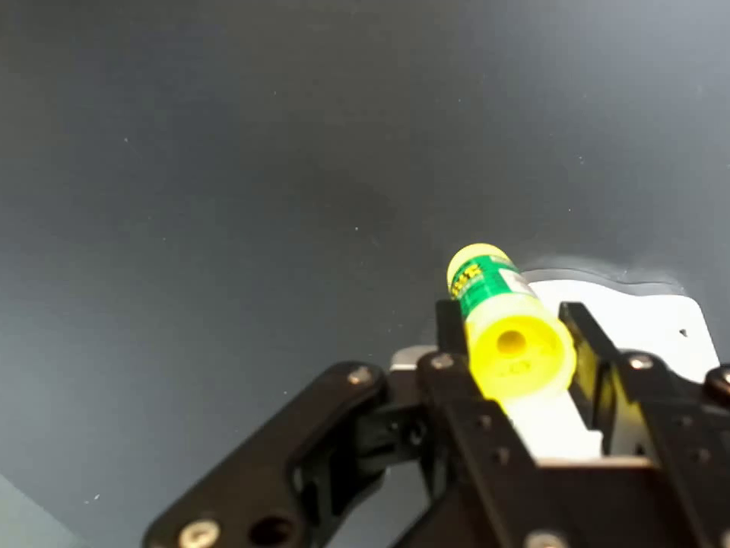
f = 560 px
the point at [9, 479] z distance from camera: 0.415m.
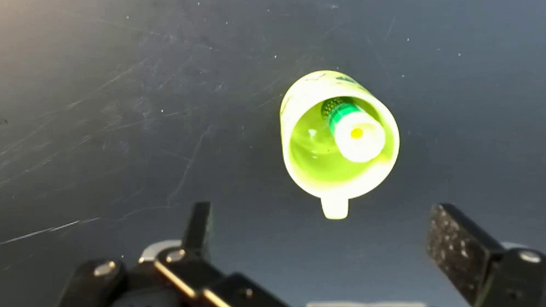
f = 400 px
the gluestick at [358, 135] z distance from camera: 0.280m.
